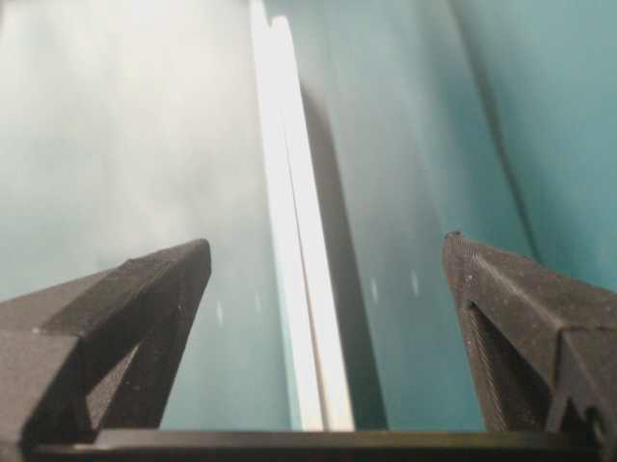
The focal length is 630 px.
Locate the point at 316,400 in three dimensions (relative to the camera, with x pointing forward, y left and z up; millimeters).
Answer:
(363, -7, -93)

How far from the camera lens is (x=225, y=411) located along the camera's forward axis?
0.420 m

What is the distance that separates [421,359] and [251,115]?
0.257m

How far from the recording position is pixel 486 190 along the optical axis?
470 millimetres

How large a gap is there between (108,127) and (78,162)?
4.2cm

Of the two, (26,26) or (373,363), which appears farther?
(26,26)

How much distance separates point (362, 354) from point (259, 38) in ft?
0.960

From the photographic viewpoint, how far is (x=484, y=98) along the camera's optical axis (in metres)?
0.505

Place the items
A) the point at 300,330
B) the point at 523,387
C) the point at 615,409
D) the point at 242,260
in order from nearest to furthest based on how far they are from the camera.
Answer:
1. the point at 615,409
2. the point at 523,387
3. the point at 300,330
4. the point at 242,260

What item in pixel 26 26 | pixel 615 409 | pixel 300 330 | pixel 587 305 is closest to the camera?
pixel 615 409

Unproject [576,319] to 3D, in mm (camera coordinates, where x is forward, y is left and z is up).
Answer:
(94, -41, -12)

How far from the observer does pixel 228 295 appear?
1.511 ft

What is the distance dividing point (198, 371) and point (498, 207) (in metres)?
0.248

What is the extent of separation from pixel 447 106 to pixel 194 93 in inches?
8.77

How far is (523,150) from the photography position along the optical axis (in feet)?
1.530

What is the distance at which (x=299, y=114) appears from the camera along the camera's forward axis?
1.481ft

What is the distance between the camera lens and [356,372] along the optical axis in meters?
0.416

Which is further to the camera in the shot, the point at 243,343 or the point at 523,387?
the point at 243,343

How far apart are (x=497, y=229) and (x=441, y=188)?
0.053 m

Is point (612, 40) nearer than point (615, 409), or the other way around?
point (615, 409)

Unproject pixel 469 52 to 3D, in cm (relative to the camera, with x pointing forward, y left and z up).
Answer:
(53.0, -13.9, 15.9)

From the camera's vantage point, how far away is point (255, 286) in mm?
462

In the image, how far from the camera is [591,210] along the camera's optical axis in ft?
1.324
